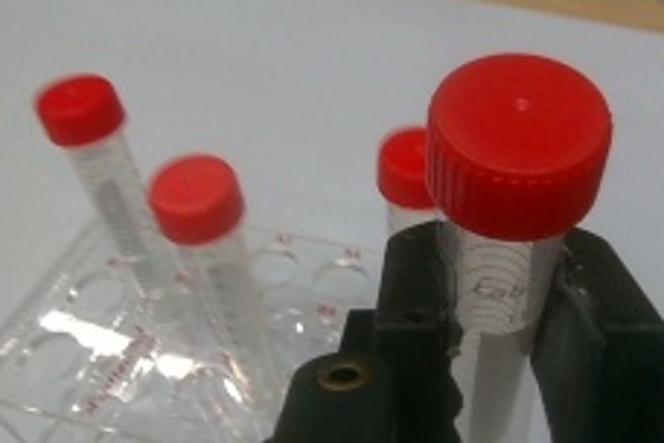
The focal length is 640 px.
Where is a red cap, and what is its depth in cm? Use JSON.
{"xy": [519, 123], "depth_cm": 6.3}
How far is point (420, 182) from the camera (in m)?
0.153
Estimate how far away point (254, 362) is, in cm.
18.2
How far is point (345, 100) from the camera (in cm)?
38.3
